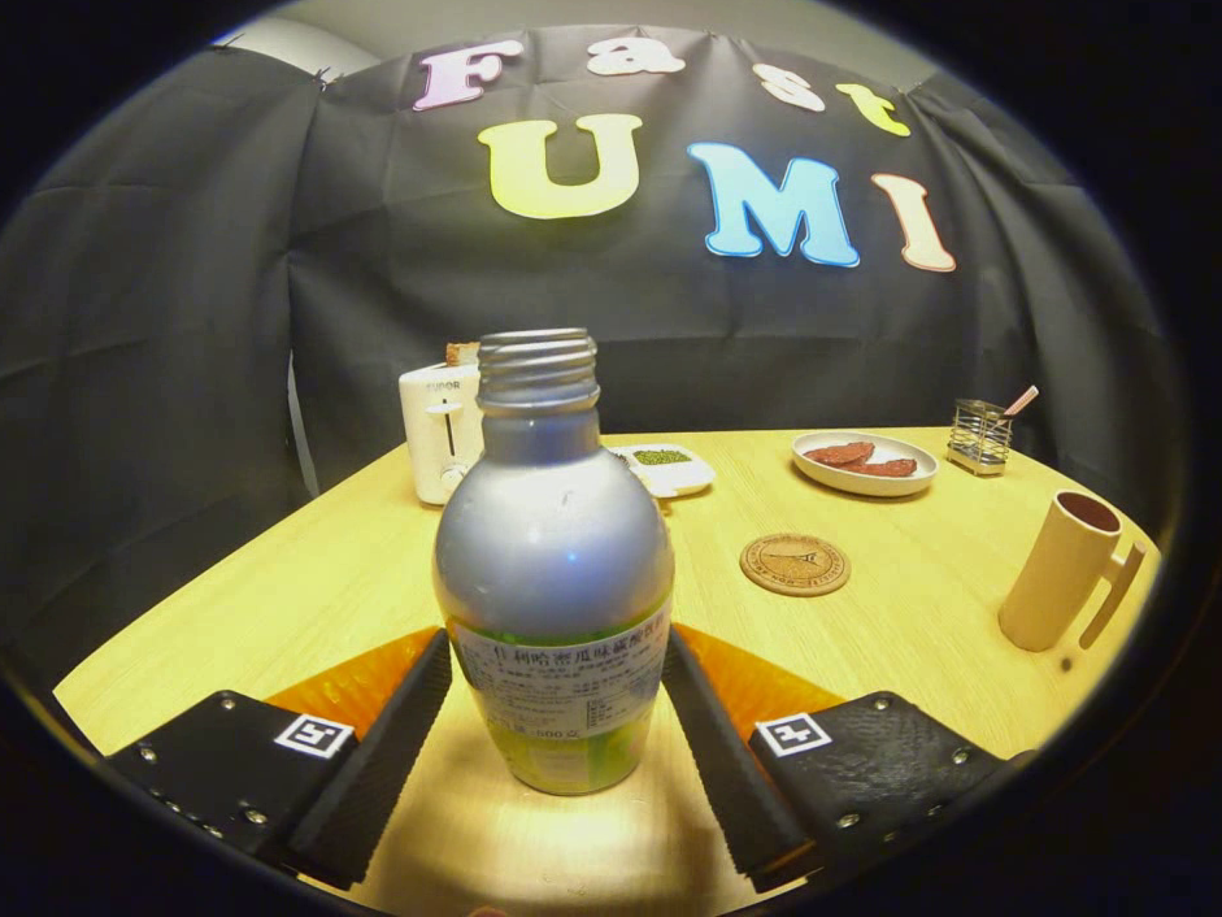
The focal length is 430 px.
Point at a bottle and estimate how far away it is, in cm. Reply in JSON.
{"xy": [553, 566], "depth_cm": 9.1}
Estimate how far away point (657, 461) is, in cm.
50.3
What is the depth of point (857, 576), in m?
0.25
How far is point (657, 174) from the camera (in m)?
0.57
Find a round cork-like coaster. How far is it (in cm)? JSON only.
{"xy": [794, 564], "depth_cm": 27.1}
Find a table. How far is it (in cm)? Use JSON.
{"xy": [299, 594], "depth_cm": 29.1}
